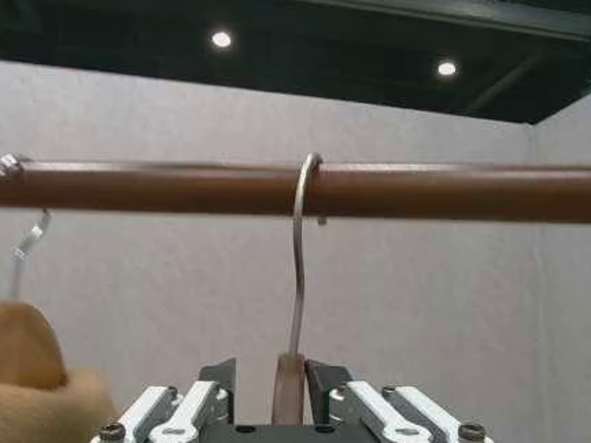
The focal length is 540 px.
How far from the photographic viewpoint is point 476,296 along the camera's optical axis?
193.4 centimetres

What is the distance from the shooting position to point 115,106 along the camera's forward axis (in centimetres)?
181.4

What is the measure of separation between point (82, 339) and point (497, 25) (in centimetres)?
325.1

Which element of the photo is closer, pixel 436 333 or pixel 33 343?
pixel 33 343

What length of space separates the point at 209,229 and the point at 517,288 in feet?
3.66

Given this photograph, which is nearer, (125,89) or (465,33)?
(125,89)

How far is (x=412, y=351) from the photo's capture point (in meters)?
1.85

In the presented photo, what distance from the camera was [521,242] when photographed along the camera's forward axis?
2.01m

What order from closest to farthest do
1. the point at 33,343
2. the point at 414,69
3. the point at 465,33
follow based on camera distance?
1. the point at 33,343
2. the point at 465,33
3. the point at 414,69

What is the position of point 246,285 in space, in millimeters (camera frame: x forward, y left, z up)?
(1788, 168, -217)

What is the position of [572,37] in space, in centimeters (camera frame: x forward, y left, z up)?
(373.6, -179.9, 119.6)

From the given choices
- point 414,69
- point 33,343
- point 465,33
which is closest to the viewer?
point 33,343

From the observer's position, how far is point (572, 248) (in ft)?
6.10

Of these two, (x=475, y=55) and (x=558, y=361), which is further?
(x=475, y=55)

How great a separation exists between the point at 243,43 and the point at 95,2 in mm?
1004

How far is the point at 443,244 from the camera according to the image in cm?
194.9

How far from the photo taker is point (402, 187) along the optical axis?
0.745ft

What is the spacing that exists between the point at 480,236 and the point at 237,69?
83.38 inches

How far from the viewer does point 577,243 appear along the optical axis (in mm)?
1828

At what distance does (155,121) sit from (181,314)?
0.67m

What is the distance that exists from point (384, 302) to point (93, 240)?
1005 mm

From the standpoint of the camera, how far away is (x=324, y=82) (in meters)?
3.73

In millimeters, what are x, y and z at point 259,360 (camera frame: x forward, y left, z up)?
(1749, 119, -459)
